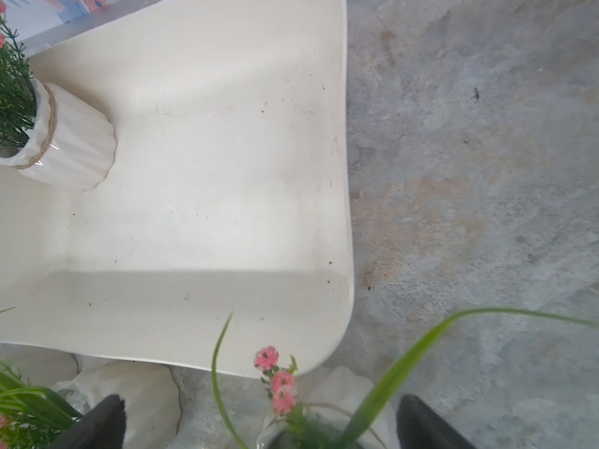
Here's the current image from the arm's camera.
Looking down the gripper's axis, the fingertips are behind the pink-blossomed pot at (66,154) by 220 mm.
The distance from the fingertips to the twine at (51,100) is 304 mm.
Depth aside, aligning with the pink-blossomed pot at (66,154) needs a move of 194 mm to the left and 39 mm up.
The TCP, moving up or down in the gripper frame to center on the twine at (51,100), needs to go 84 mm up.
